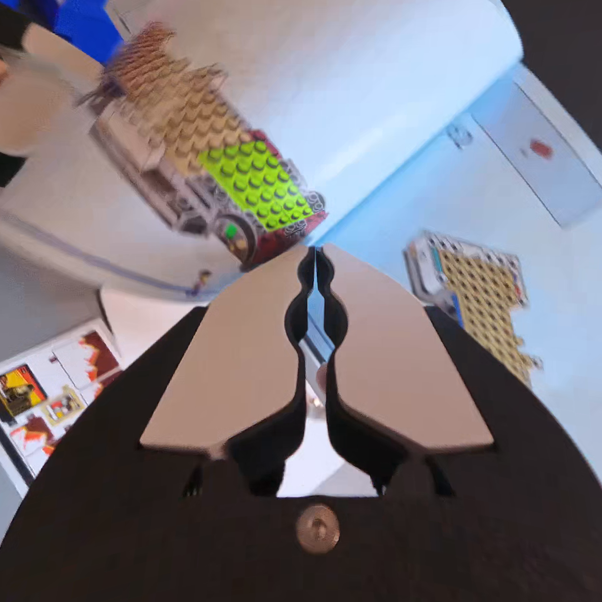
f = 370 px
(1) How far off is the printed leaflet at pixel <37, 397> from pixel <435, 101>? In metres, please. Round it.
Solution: Best guess: 0.27 m.
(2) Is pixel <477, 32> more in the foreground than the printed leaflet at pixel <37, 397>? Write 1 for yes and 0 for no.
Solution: 1
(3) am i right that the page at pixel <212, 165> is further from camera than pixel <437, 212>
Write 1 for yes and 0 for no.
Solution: 0
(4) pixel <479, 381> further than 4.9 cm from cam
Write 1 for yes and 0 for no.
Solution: 1
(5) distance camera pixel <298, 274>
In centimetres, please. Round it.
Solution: Looks like 11 cm.
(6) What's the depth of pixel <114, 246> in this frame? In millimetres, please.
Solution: It's 115 mm away.
